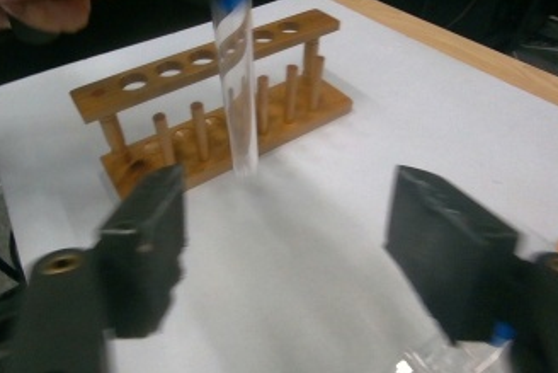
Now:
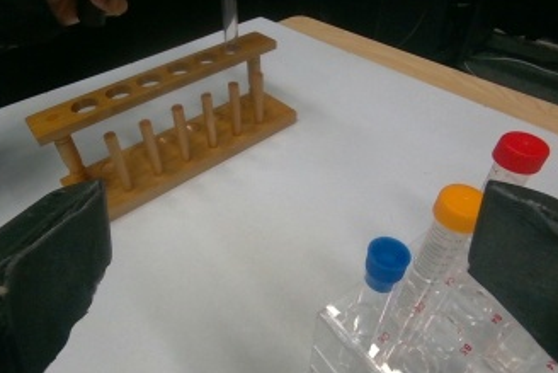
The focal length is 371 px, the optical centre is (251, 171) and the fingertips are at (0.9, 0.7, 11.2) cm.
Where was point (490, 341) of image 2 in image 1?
out of view
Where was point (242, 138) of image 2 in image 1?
[293, 127]
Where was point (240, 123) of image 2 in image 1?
[294, 110]
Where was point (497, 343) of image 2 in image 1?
out of view
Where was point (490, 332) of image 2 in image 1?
out of view
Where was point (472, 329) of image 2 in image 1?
out of view
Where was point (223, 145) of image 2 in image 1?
[273, 133]
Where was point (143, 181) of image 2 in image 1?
[188, 165]
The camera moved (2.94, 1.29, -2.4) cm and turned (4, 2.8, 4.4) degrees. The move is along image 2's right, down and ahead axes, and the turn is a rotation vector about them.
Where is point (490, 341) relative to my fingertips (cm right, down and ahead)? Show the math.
Match in image 1: out of view, so can't triangulate
Estimated depth ≈ 16.5 cm
Right of the camera ≈ 10.8 cm
Down from the camera ≈ 7.6 cm
From the fingertips = (right, down, depth) - fingertips = (10.8, 7.6, 16.5) - (0.9, 0.7, 11.2) = (9.9, 6.9, 5.3) cm
If I closed now, would that point be between the fingertips? no
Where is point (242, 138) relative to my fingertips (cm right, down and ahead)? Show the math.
Match in image 1: (293, 127)
Lens distortion: small
With the camera's turn undone = (293, 127) rotated by (-4, -2.8, -4.4) degrees = (272, 151)
Disparity in x = 272 - 242 = 30 px
Pixels from centre = 272 - 251 = 21 px
Depth = (focal length * move right - pixels from centre * move ahead) / disparity = (371 * 2.94 - 21 * (-2.4)) / 30 = (1090.74 - (-50.4)) / 30 = 1141.14 / 30 = 38.0 cm
Right of the camera = (x - centre x) * depth / focal length = (242 - 251) * 38.0 / 371 = -0.9 cm
Down from the camera = (y - centre y) * depth / focal length = (138 - 171) * 38.0 / 371 = -3.4 cm
From the fingertips = (right, down, depth) - fingertips = (-0.9, -3.4, 38.0) - (0.9, 0.7, 11.2) = (-1.8, -4.1, 26.8) cm
If I closed now, would that point be between the fingertips? no
